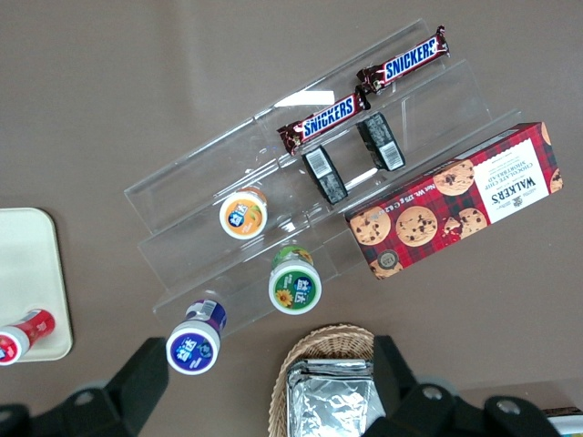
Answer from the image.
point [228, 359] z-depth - 61 centimetres
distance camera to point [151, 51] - 53 centimetres
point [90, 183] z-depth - 56 centimetres
